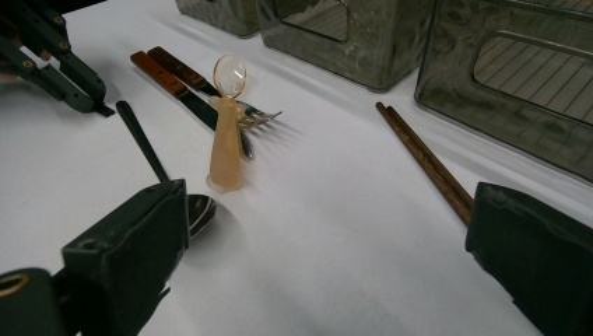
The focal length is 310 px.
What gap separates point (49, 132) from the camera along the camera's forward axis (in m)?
0.250

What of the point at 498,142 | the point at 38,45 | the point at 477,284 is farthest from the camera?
the point at 38,45

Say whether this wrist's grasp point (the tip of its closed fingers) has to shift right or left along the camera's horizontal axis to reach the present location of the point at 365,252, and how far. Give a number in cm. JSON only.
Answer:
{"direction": "right", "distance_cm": 2.5}

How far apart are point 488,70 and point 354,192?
157 millimetres

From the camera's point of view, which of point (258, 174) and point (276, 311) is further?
point (258, 174)

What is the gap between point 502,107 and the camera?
0.171 m

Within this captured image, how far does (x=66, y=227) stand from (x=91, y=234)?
155mm

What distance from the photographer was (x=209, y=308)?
14.0cm

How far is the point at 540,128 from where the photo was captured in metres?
0.163

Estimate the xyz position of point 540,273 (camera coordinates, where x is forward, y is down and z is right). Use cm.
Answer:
(6.6, 2.3, 5.3)

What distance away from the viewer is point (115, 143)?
0.754ft

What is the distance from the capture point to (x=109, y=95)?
0.279 m

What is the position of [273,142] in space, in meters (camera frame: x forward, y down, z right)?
(0.211, -0.018, -0.016)

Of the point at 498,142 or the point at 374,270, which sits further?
the point at 498,142

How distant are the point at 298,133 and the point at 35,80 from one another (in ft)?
0.702

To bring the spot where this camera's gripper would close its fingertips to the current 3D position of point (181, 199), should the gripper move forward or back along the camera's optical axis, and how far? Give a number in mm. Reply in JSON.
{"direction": "back", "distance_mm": 31}

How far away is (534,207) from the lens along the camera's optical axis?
69 mm

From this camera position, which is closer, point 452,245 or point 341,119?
point 452,245

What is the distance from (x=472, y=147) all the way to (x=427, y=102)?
43mm

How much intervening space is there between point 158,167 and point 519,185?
218mm

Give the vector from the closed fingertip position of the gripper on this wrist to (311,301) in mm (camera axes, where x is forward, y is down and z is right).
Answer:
(25, 54, -2)

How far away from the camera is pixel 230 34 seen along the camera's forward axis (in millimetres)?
338

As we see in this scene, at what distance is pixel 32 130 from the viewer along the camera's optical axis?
0.256 m

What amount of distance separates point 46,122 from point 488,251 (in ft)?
1.081

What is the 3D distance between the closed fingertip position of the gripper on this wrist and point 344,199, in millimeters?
63

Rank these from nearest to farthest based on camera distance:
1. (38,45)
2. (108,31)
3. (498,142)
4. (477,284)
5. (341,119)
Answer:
(477,284) → (498,142) → (341,119) → (38,45) → (108,31)

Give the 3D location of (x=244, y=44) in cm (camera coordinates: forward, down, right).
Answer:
(31.6, -12.9, -5.5)
